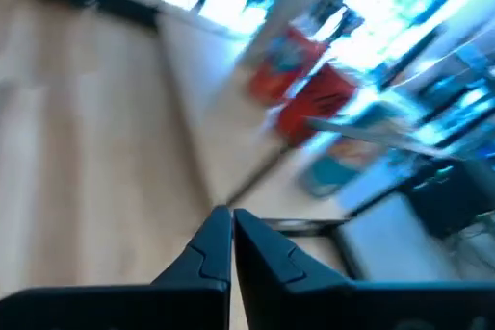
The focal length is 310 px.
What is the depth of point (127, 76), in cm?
44.1
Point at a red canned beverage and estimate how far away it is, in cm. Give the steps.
Location: (325, 93)
Endpoints: (284, 137), (342, 75)
Size in pixels = sqrt((342 - 284)**2 + (137 - 75)**2) = 85 px
Real size ~ 10.6 cm
Distance from the camera = focal length * real size / size in pixels = 310 * 10.6 / 85 = 38.7 cm
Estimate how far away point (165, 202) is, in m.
0.336
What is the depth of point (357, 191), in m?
0.519
